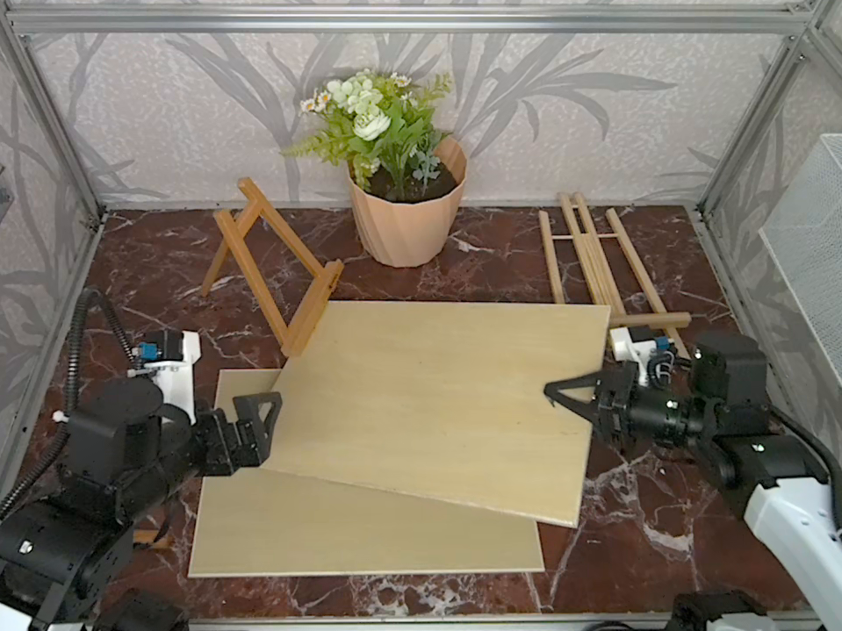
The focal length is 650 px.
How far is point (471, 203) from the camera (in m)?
1.263
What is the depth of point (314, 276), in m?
1.055
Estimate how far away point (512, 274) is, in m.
1.137
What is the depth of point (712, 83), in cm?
107.7
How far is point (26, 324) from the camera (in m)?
1.056
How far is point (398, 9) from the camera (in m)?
0.971
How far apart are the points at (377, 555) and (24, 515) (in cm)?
47.6
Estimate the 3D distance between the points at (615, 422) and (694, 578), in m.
0.302
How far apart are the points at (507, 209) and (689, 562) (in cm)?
64.6
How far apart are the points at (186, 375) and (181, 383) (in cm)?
0.9
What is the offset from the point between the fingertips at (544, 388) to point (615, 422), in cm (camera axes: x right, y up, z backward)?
5.5, -2.2, 7.4
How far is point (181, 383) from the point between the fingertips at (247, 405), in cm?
10.9
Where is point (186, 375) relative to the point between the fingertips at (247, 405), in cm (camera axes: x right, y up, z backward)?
-4.0, 4.9, 9.0
